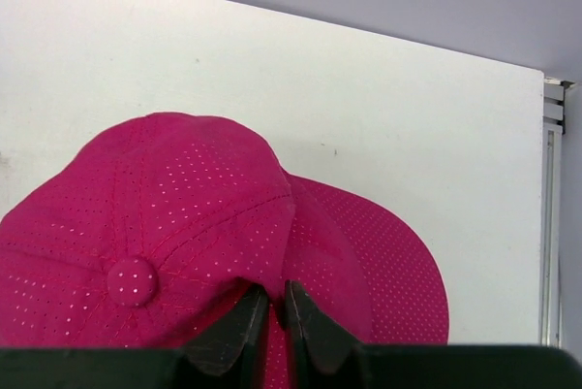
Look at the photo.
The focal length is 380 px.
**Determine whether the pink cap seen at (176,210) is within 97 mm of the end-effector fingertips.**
yes

